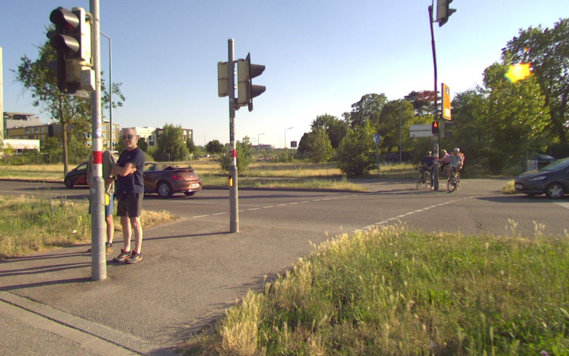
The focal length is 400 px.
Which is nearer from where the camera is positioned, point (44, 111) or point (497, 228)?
point (497, 228)

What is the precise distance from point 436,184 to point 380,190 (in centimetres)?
452

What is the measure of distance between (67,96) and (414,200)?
23.3 meters

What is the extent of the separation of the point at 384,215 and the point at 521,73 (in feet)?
77.5

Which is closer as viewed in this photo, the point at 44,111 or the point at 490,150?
the point at 490,150

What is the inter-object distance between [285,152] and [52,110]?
140ft

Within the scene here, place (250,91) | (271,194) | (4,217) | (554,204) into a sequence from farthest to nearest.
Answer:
(271,194)
(554,204)
(4,217)
(250,91)

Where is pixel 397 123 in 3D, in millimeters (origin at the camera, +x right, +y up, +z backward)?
(21682, 10242, -78392)

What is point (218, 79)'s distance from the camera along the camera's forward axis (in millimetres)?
7154

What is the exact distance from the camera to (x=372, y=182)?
2106 cm

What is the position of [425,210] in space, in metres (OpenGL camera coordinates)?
(3.36, -0.75, -9.91)

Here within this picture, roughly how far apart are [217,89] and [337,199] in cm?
716

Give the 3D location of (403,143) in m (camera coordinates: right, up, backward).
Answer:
(22.10, 6.33, -76.10)

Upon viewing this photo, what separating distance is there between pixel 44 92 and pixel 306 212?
2887cm

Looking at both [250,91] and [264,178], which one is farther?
[264,178]

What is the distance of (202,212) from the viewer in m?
9.27

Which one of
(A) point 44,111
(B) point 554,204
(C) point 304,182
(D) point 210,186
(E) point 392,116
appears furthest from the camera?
(E) point 392,116

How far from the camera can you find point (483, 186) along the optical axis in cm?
1862

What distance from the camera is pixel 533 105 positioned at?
26735 mm

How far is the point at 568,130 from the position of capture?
63220 mm

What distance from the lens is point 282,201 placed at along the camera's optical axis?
12388mm

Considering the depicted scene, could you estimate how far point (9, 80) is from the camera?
2619cm

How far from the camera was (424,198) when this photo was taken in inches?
526
